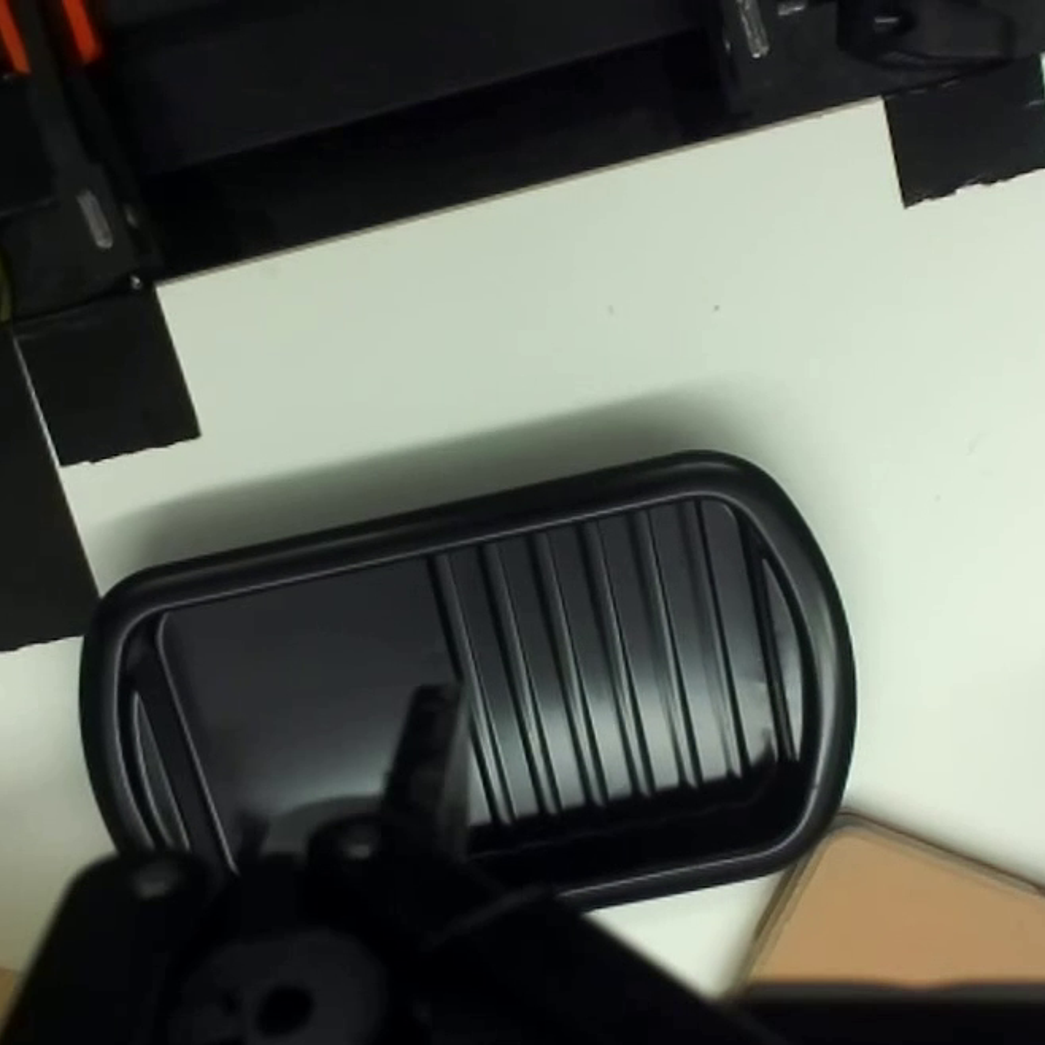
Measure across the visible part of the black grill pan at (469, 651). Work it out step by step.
Real span ≈ 25.6 cm
Opposite edges: (93, 791), (850, 640)
Span in the image = √((850 - 93)² + (791 - 640)²) = 772 px
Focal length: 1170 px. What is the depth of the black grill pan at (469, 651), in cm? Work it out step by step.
Depth = focal length × real span / span in the image = 1170 × 25.6 / 772 = 38.8 cm
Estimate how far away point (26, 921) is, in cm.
43.7
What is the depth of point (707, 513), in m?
0.394
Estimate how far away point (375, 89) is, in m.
0.387
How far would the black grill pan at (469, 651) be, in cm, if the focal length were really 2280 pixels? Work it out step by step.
Depth = focal length × real span / span in the image = 2280 × 25.6 / 772 = 75.6 cm
